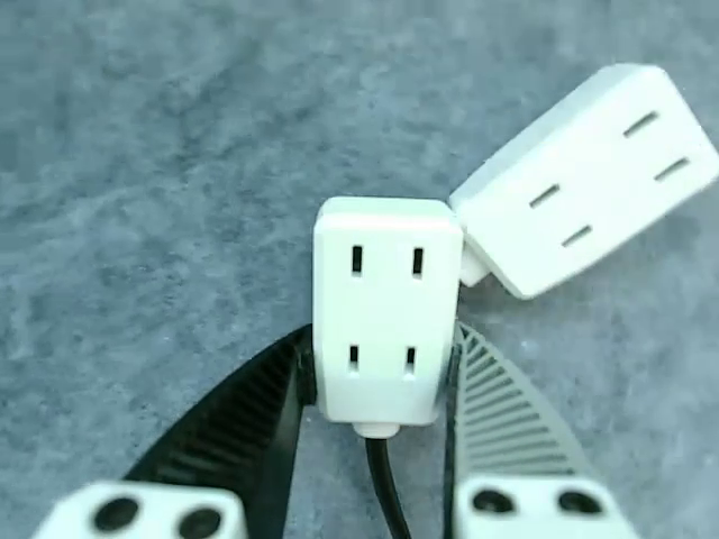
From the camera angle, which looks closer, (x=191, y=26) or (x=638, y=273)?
(x=191, y=26)

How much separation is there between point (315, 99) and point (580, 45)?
0.220ft

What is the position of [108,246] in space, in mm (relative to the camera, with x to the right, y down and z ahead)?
(-64, -6, 130)

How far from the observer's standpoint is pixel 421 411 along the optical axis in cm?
12.3

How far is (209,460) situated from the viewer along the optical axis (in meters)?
0.08

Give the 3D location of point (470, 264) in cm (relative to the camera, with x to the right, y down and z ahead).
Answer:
(2.7, -0.2, 12.6)

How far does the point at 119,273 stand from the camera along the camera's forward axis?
0.435ft

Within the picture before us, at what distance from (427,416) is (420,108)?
0.08 m

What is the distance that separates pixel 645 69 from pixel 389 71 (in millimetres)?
56

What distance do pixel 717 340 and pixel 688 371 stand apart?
12 millimetres

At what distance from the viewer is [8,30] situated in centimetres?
11.5

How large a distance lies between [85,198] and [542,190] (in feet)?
0.36

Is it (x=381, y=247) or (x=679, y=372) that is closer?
(x=381, y=247)

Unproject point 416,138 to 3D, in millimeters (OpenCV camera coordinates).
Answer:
(14, -34, 130)

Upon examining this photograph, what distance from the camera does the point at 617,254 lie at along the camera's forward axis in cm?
14.2

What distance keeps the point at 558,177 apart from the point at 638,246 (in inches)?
1.77

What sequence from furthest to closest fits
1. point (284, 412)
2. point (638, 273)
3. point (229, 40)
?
1. point (638, 273)
2. point (229, 40)
3. point (284, 412)

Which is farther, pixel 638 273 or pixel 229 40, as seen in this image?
pixel 638 273

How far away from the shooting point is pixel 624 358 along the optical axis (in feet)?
0.49

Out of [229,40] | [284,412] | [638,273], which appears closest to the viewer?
[284,412]

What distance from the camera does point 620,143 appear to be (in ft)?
0.36

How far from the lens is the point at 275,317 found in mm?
140

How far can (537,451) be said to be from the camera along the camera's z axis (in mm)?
86
